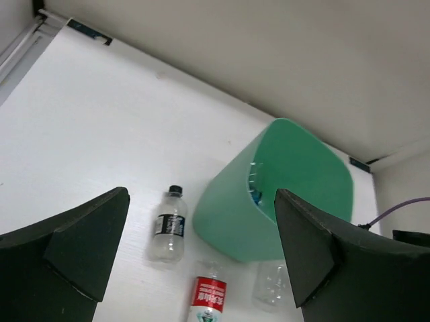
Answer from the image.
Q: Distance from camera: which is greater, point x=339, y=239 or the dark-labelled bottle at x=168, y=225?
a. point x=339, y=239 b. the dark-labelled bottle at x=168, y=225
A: b. the dark-labelled bottle at x=168, y=225
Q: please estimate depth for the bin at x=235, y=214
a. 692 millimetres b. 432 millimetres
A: b. 432 millimetres
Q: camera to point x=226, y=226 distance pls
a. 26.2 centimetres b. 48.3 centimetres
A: b. 48.3 centimetres
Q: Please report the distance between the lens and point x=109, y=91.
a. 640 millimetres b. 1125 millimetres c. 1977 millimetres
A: a. 640 millimetres
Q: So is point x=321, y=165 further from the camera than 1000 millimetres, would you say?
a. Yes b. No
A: b. No
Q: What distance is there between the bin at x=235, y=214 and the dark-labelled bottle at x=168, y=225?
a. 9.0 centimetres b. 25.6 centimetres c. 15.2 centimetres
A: c. 15.2 centimetres
